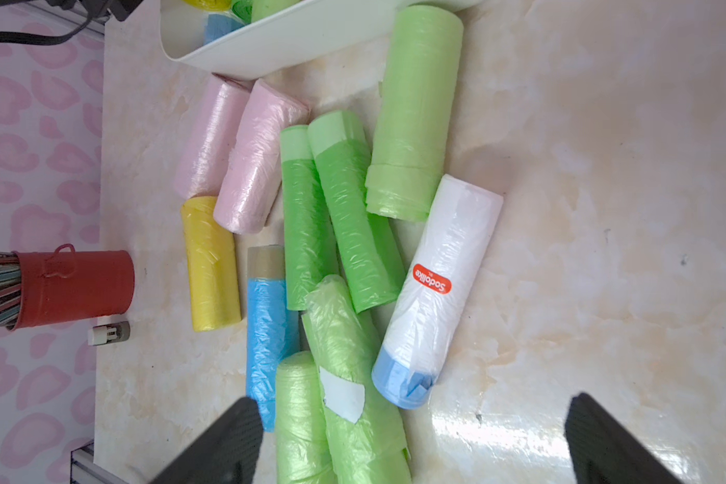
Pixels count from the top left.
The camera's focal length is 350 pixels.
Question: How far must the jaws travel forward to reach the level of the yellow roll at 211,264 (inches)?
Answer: That'd be 9.3 inches.

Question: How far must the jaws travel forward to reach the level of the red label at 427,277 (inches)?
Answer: That'd be 4.8 inches.

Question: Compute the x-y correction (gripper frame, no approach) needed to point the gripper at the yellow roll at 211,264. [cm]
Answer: It's 20.2 centimeters to the left and 11.3 centimeters down.

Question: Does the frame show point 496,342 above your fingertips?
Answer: Yes.

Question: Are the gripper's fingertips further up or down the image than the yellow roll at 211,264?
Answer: The gripper's fingertips are further down in the image.

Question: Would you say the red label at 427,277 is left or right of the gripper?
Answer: Right, as far as I can tell.

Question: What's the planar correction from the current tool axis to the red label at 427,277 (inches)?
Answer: Aligning the claw with the red label at 427,277 in gripper coordinates takes 0.5 inches to the right and 1.7 inches down.

